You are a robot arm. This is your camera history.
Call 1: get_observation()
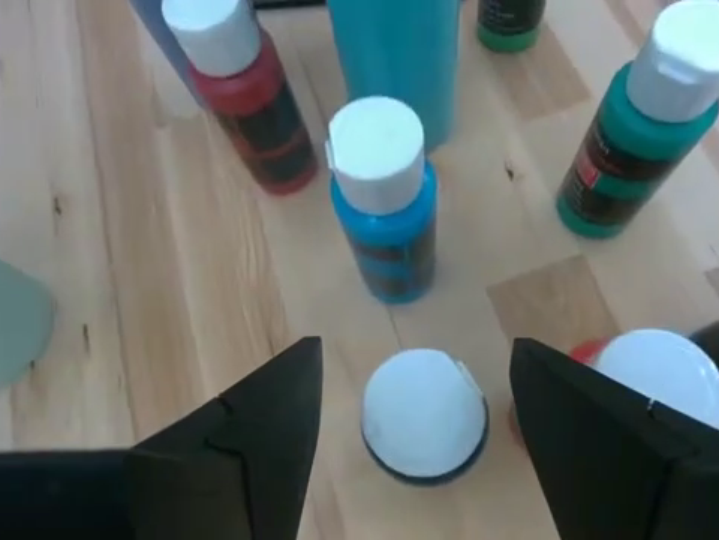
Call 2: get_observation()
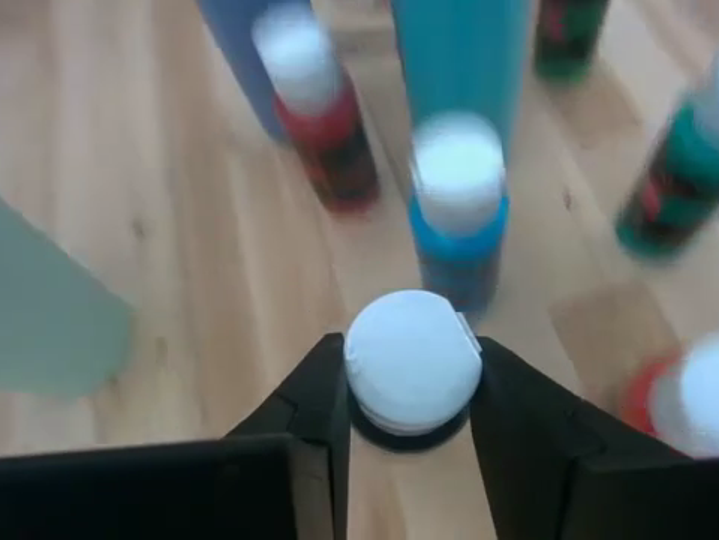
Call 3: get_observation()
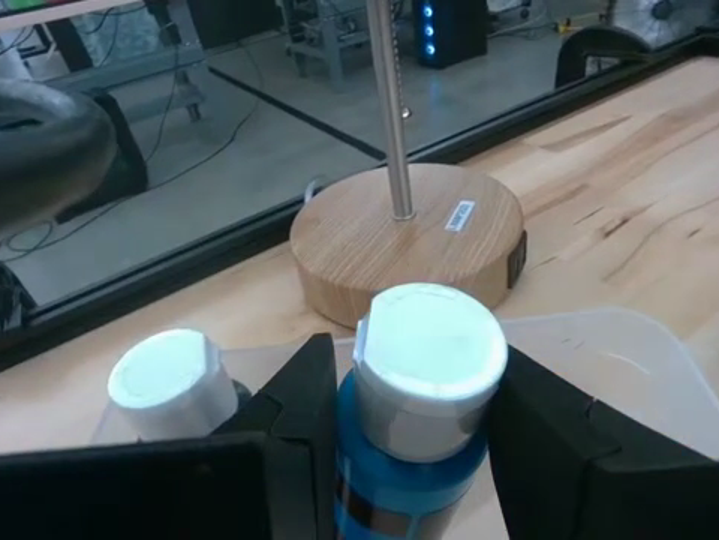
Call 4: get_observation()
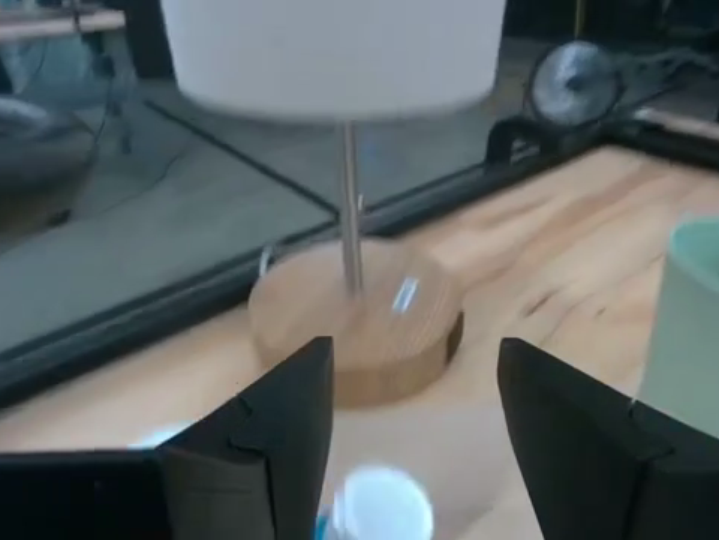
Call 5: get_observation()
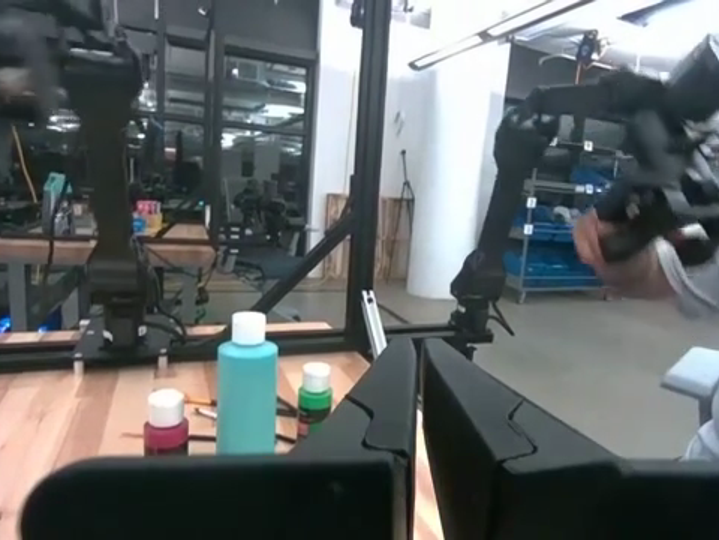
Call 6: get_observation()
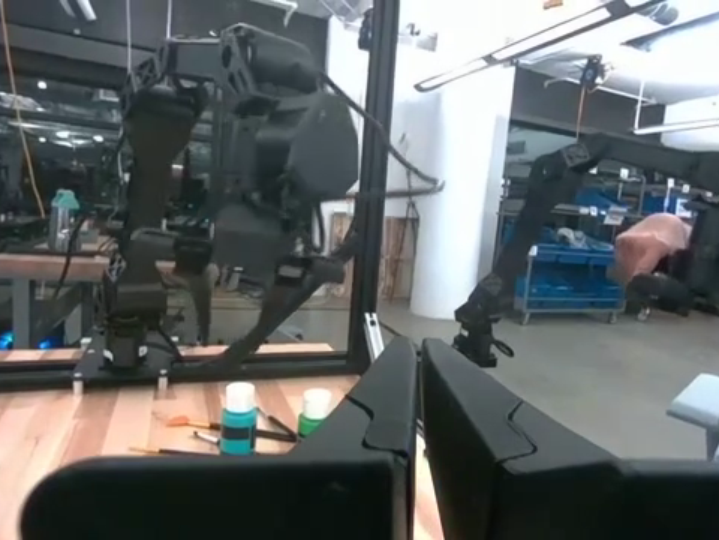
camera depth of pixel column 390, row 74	77.2 centimetres.
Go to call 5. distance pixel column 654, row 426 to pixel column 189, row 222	261.4 centimetres.
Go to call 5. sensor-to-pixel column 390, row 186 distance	425.5 centimetres.
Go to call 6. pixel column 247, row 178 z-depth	39.4 centimetres.
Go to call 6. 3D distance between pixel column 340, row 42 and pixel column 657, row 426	396.2 centimetres.
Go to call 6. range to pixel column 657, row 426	253.6 centimetres.
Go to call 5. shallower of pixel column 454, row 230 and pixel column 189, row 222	Pixel column 189, row 222.
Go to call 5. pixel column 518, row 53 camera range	456.9 centimetres.
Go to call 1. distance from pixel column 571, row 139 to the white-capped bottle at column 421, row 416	17.9 centimetres.
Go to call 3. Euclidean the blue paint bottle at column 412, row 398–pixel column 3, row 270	33.8 centimetres.
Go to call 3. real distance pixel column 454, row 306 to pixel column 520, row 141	37.8 centimetres.
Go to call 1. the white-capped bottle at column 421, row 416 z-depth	11.1 centimetres.
